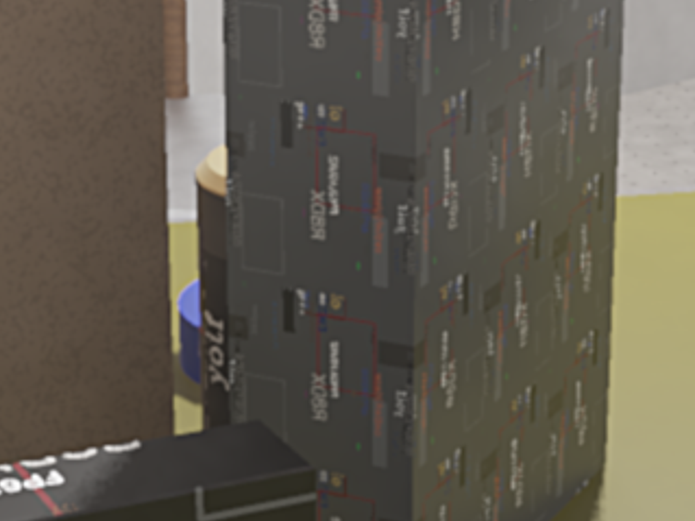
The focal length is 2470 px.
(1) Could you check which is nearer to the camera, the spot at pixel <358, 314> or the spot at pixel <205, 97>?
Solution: the spot at pixel <358, 314>
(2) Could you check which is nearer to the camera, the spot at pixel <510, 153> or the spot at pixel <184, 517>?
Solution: the spot at pixel <184, 517>
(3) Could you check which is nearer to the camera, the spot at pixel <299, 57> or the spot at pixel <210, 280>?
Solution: the spot at pixel <299, 57>
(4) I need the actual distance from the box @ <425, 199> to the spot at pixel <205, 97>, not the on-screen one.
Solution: 203.3 centimeters
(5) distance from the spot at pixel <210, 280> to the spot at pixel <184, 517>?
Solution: 21.7 centimeters
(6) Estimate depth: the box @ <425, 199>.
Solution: 69.4 centimeters
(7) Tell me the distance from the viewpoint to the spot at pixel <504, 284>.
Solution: 75.8 centimeters
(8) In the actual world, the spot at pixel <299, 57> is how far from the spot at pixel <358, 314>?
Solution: 7.5 centimeters
